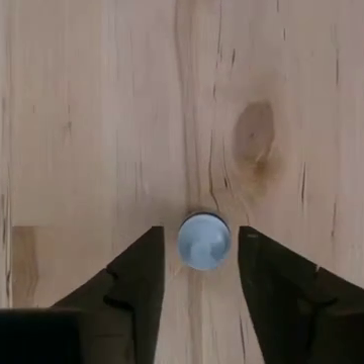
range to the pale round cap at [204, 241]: 0.10 m
